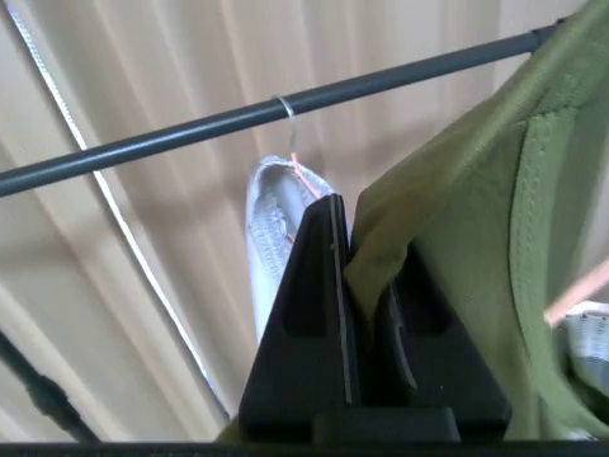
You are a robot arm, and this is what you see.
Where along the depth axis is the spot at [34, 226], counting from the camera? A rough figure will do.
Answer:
25 inches.
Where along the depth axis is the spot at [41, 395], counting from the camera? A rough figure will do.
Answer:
20 inches.
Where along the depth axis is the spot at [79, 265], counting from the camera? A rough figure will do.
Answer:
27 inches.
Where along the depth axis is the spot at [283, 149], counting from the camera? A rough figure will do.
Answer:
26 inches.
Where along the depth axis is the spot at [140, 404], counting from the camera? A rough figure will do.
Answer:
37 inches.
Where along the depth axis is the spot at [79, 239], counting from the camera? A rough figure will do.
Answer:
26 inches.
